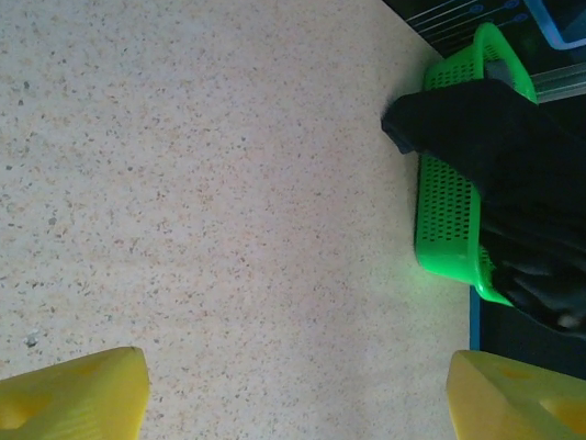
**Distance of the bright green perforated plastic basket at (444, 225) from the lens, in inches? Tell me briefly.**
Close to 21.4 inches.

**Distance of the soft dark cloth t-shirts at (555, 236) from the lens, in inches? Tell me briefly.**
Close to 17.7 inches.

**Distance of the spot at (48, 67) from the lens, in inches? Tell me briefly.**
Close to 10.4 inches.

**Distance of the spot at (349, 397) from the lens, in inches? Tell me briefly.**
Close to 18.3 inches.

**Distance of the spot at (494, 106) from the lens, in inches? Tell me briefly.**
Close to 19.4 inches.

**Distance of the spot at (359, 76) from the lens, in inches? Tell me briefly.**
Close to 20.1 inches.

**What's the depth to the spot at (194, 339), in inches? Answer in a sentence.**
I'd estimate 13.0 inches.

